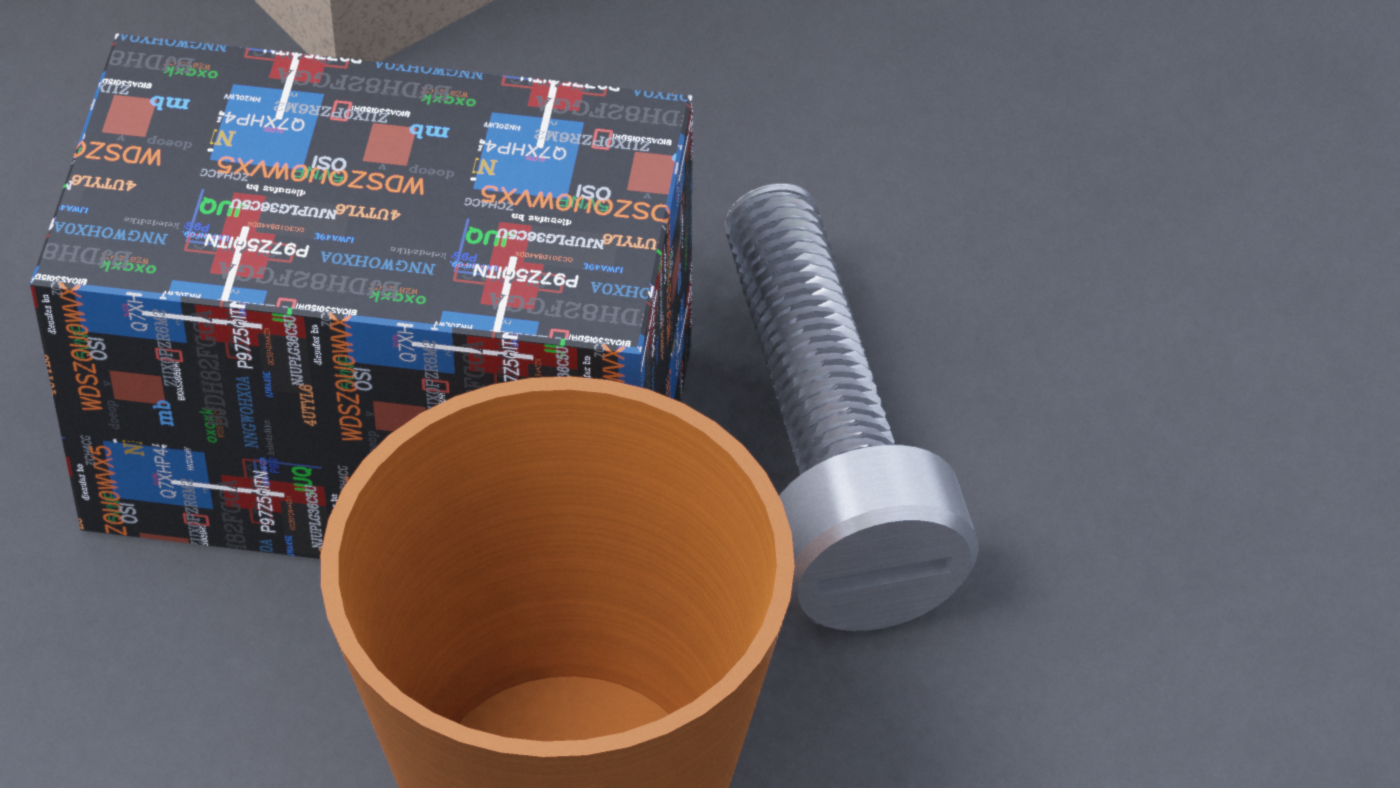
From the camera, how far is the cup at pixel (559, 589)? 27in
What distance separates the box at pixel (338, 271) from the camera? 26in
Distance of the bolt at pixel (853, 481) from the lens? 27in
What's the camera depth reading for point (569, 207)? 27in
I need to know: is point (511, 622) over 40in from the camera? no
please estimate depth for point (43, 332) 27in
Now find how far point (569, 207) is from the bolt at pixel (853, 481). 3in
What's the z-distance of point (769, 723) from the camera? 28in
